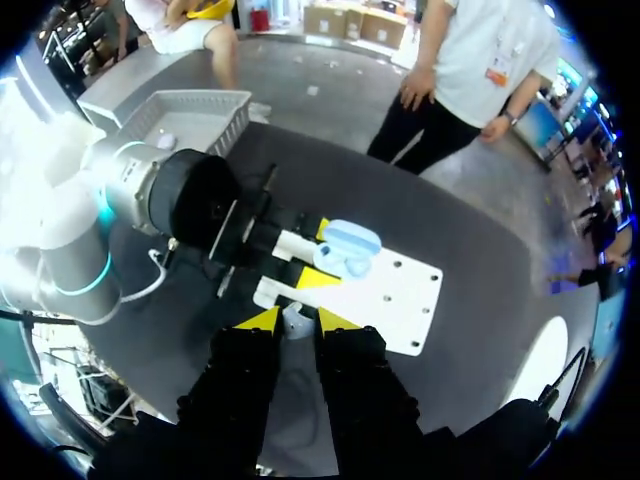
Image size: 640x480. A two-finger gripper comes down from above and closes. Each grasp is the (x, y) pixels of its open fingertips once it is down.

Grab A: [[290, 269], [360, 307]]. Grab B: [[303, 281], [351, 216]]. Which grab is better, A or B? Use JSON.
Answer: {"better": "B", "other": "slips"}

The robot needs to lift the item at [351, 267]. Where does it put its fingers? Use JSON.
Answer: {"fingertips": [[305, 240], [378, 271]]}

